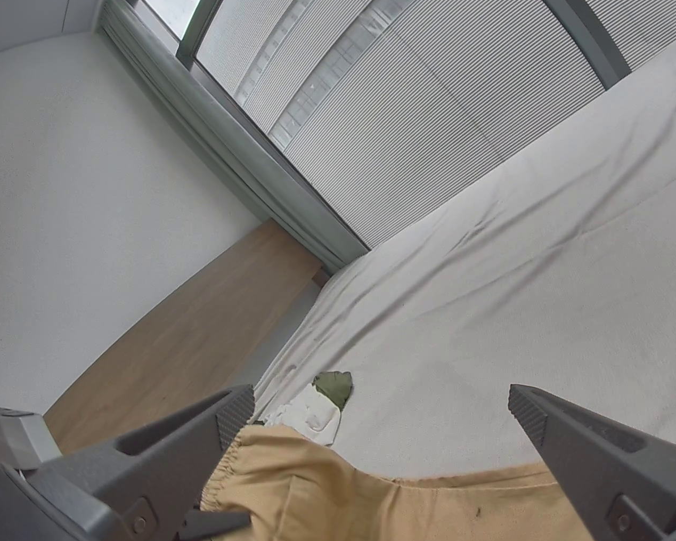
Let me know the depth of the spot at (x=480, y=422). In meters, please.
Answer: 0.257 meters.
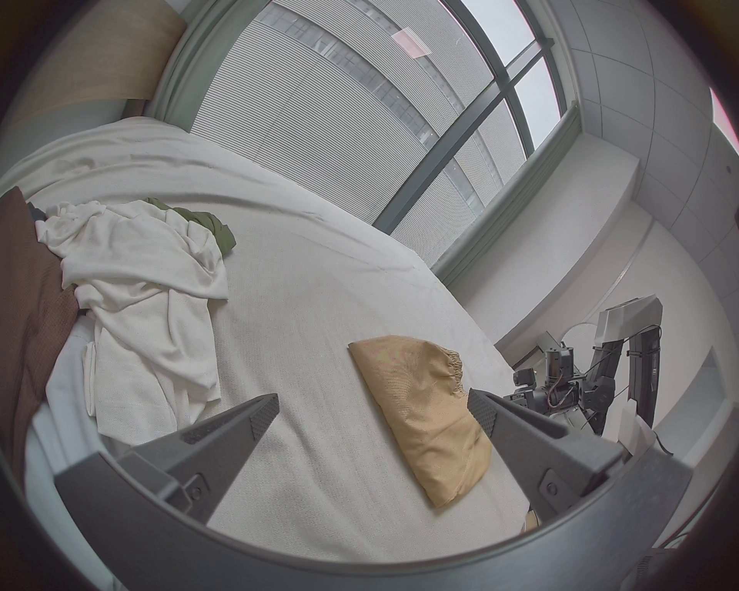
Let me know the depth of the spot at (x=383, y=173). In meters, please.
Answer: 1.215 meters.
